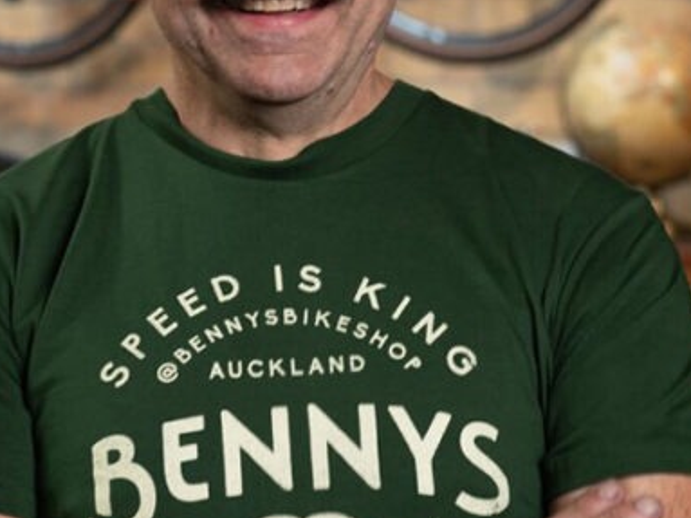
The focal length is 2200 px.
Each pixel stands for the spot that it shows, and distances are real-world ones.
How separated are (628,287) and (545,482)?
0.54 ft

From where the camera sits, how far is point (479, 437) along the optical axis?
1.66 meters

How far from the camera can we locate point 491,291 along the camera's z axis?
170 cm

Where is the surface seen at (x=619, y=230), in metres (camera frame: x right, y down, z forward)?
(0.21, -0.02, 1.75)

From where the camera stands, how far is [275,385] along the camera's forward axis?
1651 millimetres

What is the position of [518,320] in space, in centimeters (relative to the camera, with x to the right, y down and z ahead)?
(13, 5, 170)

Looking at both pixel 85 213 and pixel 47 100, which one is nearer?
pixel 85 213

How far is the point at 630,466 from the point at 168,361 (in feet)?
1.16

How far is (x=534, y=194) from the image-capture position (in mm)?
1769

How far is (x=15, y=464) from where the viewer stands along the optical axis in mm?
1667

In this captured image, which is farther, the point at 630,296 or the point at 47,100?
the point at 47,100

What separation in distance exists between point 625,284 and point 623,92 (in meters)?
2.79

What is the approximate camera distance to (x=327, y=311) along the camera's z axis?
1.68 meters

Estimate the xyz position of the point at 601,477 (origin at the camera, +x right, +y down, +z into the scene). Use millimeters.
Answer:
(190, 162, 1663)

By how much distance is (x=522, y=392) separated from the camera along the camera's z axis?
168cm

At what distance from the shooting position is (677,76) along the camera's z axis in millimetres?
4459

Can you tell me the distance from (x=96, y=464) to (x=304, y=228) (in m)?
0.25

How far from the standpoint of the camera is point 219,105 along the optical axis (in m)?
1.79

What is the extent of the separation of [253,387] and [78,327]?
0.49ft

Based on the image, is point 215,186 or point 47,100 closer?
point 215,186

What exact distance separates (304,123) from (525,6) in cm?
335
